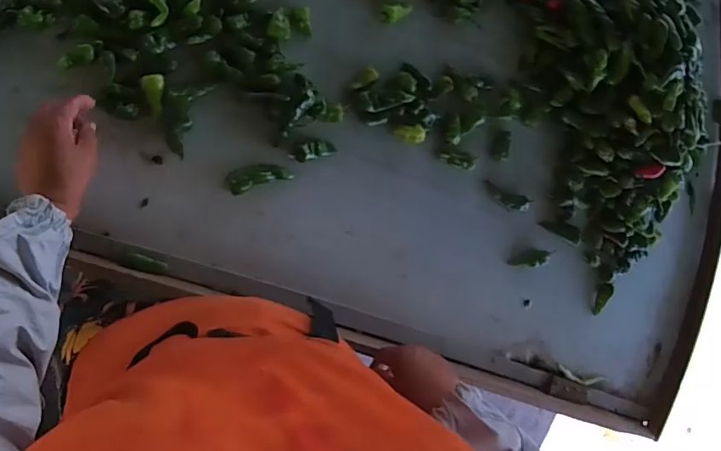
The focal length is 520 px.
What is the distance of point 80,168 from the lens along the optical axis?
0.443 meters

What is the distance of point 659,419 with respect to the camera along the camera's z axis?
872mm

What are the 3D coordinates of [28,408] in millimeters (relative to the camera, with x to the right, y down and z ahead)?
(-227, 126, 293)

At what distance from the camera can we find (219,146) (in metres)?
0.557

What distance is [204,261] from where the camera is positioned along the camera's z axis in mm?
564

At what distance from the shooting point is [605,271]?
762 millimetres

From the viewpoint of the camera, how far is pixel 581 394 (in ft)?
2.555

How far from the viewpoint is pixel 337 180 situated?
1.993ft

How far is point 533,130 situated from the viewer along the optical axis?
71.0cm

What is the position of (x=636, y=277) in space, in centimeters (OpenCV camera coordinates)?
(48.4, 6.2, 80.5)

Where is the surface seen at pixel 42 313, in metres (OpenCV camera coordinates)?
(-0.240, 0.064, 0.341)

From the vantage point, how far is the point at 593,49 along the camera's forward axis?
664 millimetres

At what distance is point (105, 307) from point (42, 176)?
194 mm
